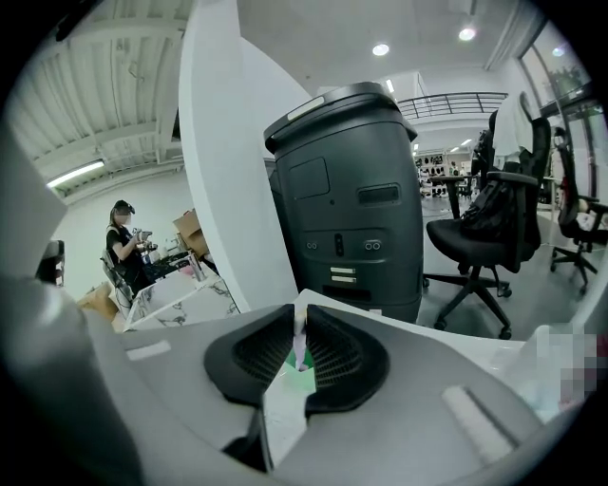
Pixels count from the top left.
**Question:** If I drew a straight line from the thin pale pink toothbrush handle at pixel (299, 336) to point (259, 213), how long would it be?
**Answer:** Measured point to point, the thin pale pink toothbrush handle at pixel (299, 336) and point (259, 213) are 455 mm apart.

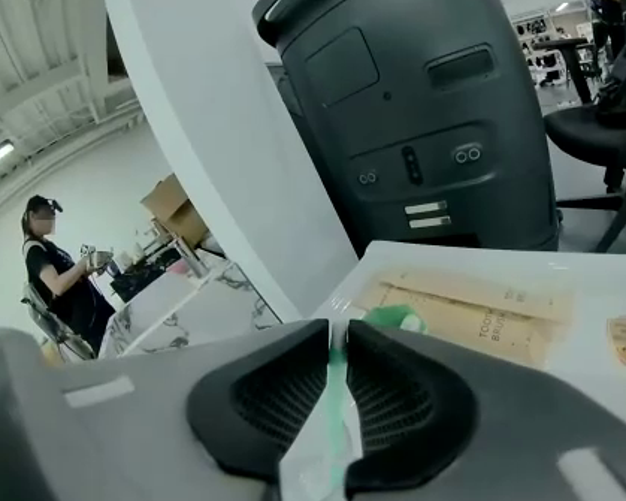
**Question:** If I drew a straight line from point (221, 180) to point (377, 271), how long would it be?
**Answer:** Measured point to point, point (221, 180) and point (377, 271) are 310 mm apart.

